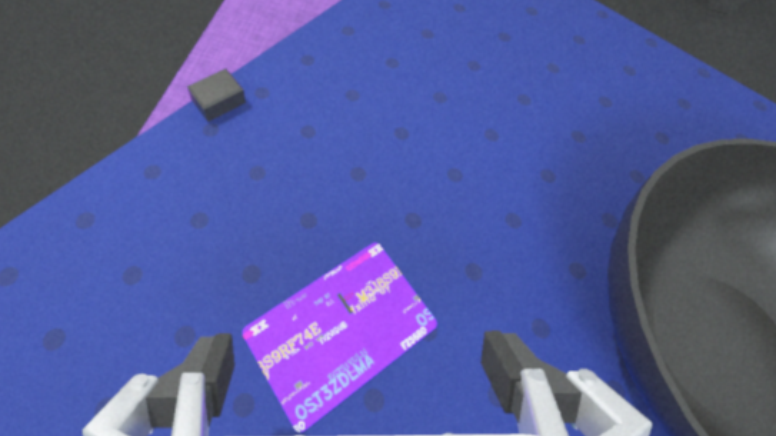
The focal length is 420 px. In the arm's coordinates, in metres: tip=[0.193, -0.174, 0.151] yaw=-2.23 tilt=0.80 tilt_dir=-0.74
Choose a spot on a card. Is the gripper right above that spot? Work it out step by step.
Card: at (337, 335)
Going straight down, the gripper lands at: (340, 362)
Offset right in the image ≈ -0.001 m
Offset up in the image ≈ 0.012 m
Image right, in the arm's axes = (cos(yaw), sin(yaw)) = (cos(-2.23), sin(-2.23)) = (-0.612, -0.790)
Image up, in the arm's axes = (-sin(yaw), cos(yaw)) = (0.790, -0.612)
Move = offset right · image right + offset up · image up = -0.001 · (-0.612, -0.790) + 0.012 · (0.790, -0.612) = (0.010, -0.007) m
Target = tip + move = (0.193, -0.174) + (0.010, -0.007) = (0.203, -0.181) m
Distance to move = √(0.010² + (-0.007)²) = 0.012 m
Lined up (within 0.02 m)? 0.012 < 0.02, so yes
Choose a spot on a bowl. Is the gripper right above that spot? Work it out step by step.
Bowl: at (712, 313)
Going straight down, the gripper lands at: (340, 362)
Offset right in the image ≈ 0.204 m
Offset up in the image ≈ 0.023 m
Image right, in the arm's axes = (cos(yaw), sin(yaw)) = (cos(-2.23), sin(-2.23)) = (-0.612, -0.790)
Image up, in the arm's axes = (-sin(yaw), cos(yaw)) = (0.790, -0.612)
Move = offset right · image right + offset up · image up = 0.204 · (-0.612, -0.790) + 0.023 · (0.790, -0.612) = (-0.107, -0.175) m
Target = tip + move = (0.193, -0.174) + (-0.107, -0.175) = (0.086, -0.349) m
Distance to move = √((-0.107)² + (-0.175)²) = 0.205 m
Lined up (within 0.02 m)? 0.205 ≥ 0.02, so no
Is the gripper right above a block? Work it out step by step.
Block: at (216, 95)
Going straight down, the gripper lands at: (340, 362)
Offset right in the image ≈ -0.074 m
Offset up in the image ≈ 0.150 m
Image right, in the arm's axes = (cos(yaw), sin(yaw)) = (cos(-2.23), sin(-2.23)) = (-0.612, -0.790)
Image up, in the arm's axes = (-sin(yaw), cos(yaw)) = (0.790, -0.612)
Move = offset right · image right + offset up · image up = -0.074 · (-0.612, -0.790) + 0.150 · (0.790, -0.612) = (0.164, -0.033) m
Target = tip + move = (0.193, -0.174) + (0.164, -0.033) = (0.357, -0.207) m
Distance to move = √(0.164² + (-0.033)²) = 0.167 m
Lined up (within 0.02 m)? 0.167 ≥ 0.02, so no
